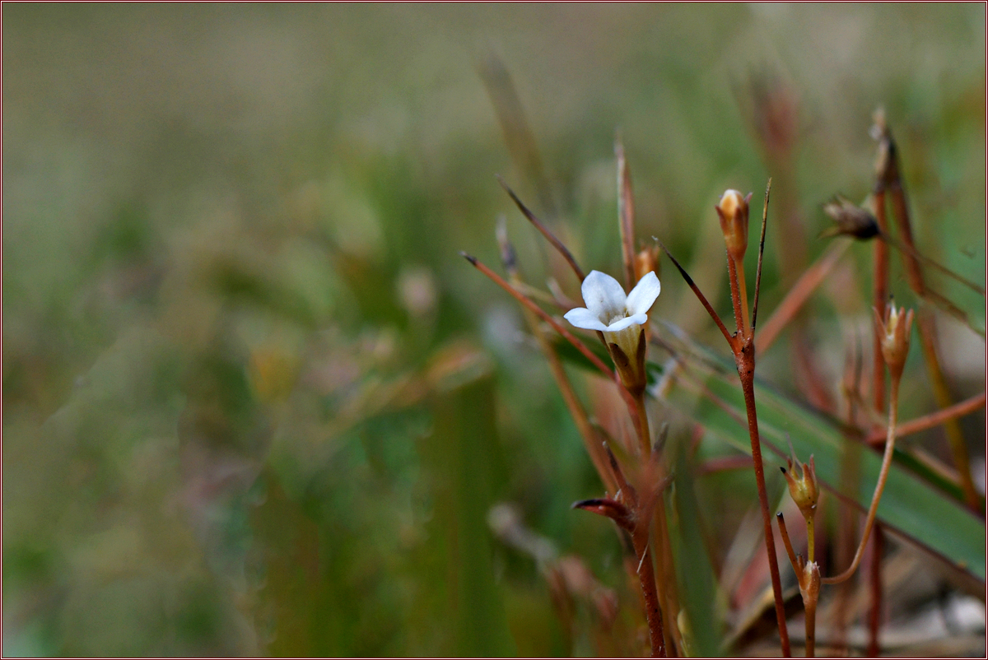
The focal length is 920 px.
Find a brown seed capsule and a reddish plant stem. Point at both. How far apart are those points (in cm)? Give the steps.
Brown seed capsule: pixel (894, 337), depth ~ 5.8 cm
Reddish plant stem: pixel (879, 297), depth ~ 7.1 cm
Offset in the image plane ~ 0.6 cm
Depth offset = 7.1 - 5.8 = 1.3 cm
Distance = sqrt(offset in the image plane**2 + depth offset**2) = sqrt(0.6**2 + 1.3**2) = 1.4 cm
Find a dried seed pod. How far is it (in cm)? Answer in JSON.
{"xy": [850, 220], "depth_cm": 6.5}
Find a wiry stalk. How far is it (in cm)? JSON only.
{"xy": [876, 487], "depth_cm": 5.9}
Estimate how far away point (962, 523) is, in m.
0.07
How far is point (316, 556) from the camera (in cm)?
7.8
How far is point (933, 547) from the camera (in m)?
0.07
